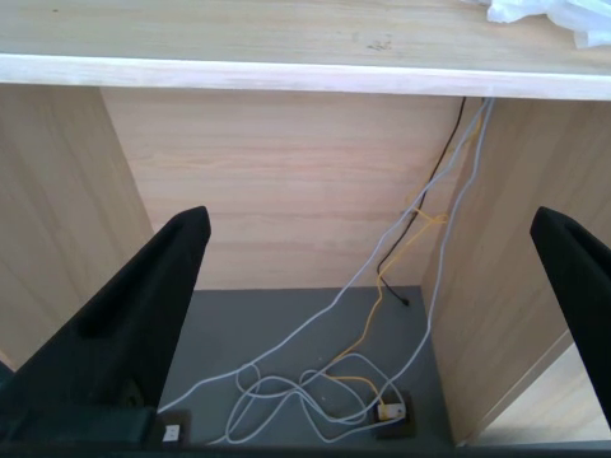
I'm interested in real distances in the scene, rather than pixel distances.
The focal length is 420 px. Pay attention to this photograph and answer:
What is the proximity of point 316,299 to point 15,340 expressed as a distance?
0.805 metres

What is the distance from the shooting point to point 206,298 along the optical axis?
1.291 metres

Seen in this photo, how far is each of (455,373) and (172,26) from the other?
997 millimetres

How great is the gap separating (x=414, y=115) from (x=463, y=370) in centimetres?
59.3

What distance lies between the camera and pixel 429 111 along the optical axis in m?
0.861

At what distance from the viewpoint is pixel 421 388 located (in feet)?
3.671

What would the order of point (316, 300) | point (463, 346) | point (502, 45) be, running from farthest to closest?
point (316, 300) → point (463, 346) → point (502, 45)

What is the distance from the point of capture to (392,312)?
1246 millimetres

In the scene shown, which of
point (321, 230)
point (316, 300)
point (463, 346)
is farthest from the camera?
point (316, 300)

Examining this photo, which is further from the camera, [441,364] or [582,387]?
[441,364]

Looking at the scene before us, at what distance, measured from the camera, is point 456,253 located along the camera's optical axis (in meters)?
1.001

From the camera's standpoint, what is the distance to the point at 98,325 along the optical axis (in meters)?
0.091

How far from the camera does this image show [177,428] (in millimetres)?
1074

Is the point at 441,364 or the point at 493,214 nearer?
the point at 493,214

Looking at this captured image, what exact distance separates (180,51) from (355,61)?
9.6 cm

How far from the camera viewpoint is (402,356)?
1.167 m

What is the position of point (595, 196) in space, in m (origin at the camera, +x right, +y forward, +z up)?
(0.387, 0.537, 0.044)

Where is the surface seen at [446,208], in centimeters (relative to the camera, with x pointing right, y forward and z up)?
(35.5, 104.6, 5.3)

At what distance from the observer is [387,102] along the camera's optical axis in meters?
0.858

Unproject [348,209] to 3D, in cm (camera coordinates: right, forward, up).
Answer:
(11.0, 106.7, 4.9)

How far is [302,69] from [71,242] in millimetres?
640

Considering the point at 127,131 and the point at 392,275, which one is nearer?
the point at 127,131

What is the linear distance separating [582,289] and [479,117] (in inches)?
32.20
